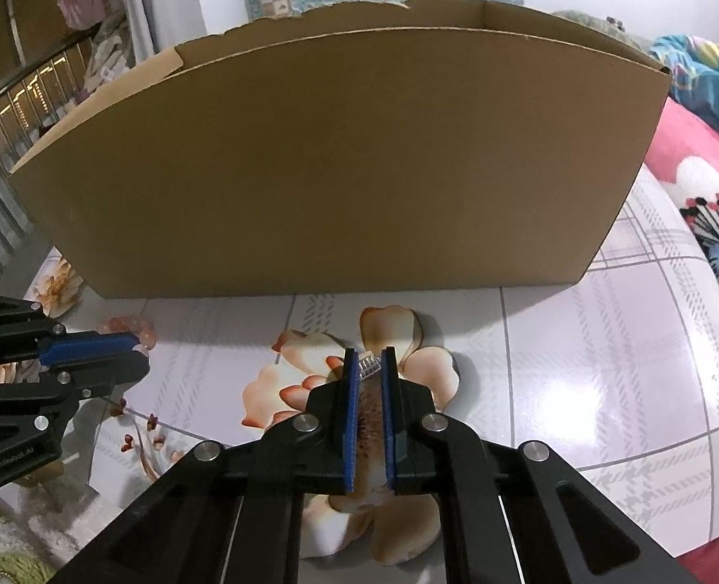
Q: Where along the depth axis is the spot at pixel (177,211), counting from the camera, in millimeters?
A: approx. 110 mm
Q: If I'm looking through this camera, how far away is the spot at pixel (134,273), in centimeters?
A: approx. 14.7 cm
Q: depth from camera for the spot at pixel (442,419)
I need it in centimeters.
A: approx. 8.0 cm
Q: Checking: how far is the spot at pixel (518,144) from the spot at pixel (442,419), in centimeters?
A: approx. 8.2 cm
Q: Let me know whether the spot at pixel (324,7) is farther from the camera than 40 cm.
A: no
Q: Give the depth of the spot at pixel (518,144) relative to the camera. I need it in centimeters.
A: approx. 8.1 cm
